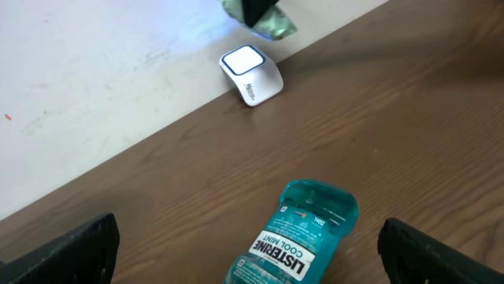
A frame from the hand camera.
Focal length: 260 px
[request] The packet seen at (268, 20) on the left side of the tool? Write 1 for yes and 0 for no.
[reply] 0
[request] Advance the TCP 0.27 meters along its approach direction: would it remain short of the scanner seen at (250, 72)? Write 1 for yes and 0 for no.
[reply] 1
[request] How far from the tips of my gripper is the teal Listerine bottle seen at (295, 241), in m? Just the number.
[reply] 0.137
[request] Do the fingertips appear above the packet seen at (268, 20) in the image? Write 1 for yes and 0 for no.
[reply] 0
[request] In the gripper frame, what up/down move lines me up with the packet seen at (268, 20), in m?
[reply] up by 0.069
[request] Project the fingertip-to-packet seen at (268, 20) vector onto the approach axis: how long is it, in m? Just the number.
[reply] 0.323
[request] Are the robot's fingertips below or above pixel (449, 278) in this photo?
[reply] above
